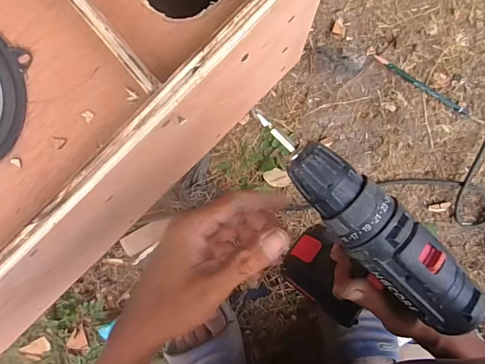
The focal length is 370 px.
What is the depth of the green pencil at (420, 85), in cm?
54.6
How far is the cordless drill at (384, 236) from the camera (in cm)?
33.0
